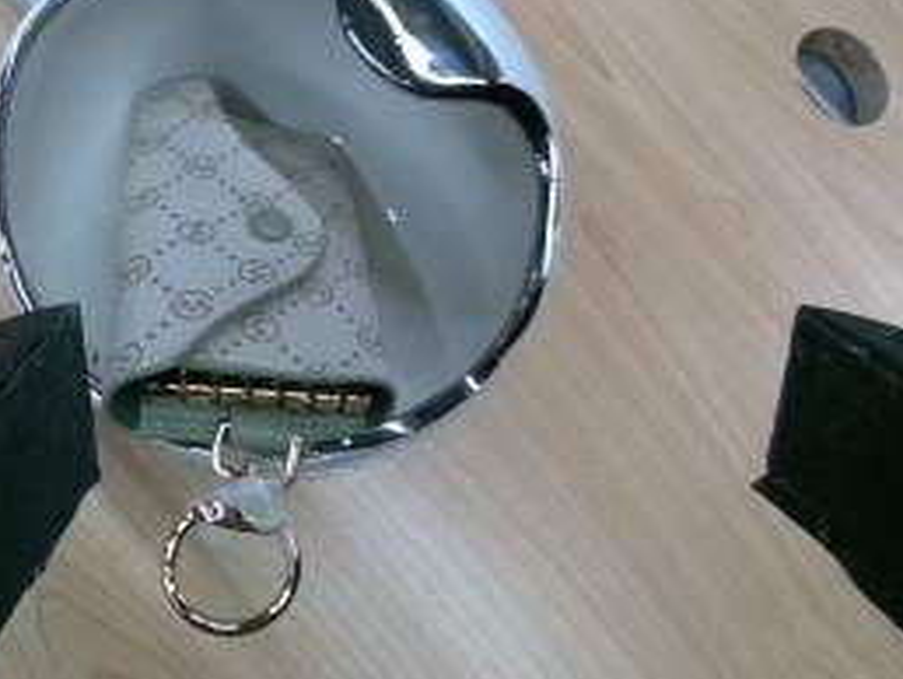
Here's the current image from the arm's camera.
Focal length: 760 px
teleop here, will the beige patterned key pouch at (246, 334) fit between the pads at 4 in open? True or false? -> True
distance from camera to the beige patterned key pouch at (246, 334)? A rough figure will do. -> Approx. 6 in
